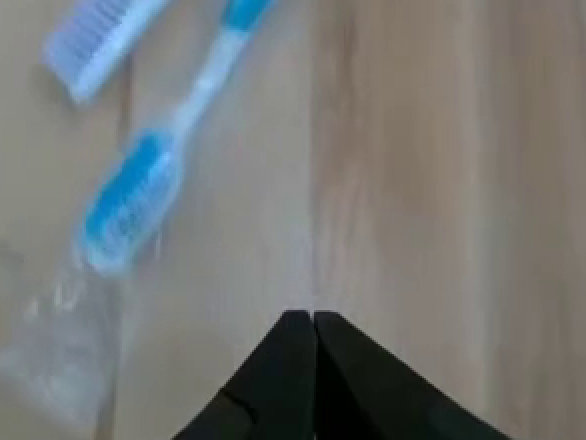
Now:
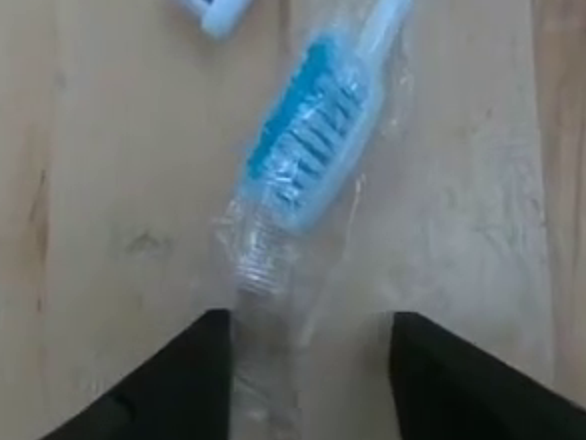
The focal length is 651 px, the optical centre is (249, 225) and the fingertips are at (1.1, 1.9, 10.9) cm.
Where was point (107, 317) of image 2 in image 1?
out of view
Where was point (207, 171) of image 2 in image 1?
[58, 209]
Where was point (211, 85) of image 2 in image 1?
[70, 141]
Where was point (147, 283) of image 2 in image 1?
[2, 290]
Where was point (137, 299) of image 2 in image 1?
out of view
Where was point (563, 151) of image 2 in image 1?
[326, 204]
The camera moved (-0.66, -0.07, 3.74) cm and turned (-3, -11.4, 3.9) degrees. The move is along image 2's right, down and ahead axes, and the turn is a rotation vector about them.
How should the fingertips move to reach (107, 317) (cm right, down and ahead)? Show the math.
Same point in image 1: out of view, so can't triangulate
Estimated depth ~ 11.3 cm
Right of the camera = (x - centre x) * depth / focal length = (107 - 249) * 11.3 / 651 = -2.5 cm
Down from the camera = (y - centre y) * depth / focal length = (317 - 225) * 11.3 / 651 = 1.6 cm
Offset = (right, down, depth) - fingertips = (-2.5, 1.6, 11.3) - (1.1, 1.9, 10.9) = (-3.6, -0.3, 0.4) cm
Would closing now pinch that exact spot? maybe
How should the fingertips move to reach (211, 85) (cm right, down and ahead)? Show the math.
Same point in image 1: (70, 141)
Lens distortion: small
With the camera's turn undone = (70, 141) rotated by (3, 11.4, -3.9) degrees = (197, 117)
Shift in y = 117 - 85 = 32 px
Pixels from centre = 117 - 225 = -108 px
Depth = (focal length * move down - pixels from centre * move ahead) / shift = (651 * (-0.07) - (-108) * 3.74) / 32 = (-45.57 - (-403.92)) / 32 = 358.35 / 32 = 11.2 cm
Right of the camera = (x - centre x) * depth / focal length = (211 - 249) * 11.2 / 651 = -0.7 cm
Down from the camera = (y - centre y) * depth / focal length = (85 - 225) * 11.2 / 651 = -2.4 cm
Offset = (right, down, depth) - fingertips = (-0.7, -2.4, 11.2) - (1.1, 1.9, 10.9) = (-1.8, -4.3, 0.3) cm
Would closing now pinch that exact spot? no
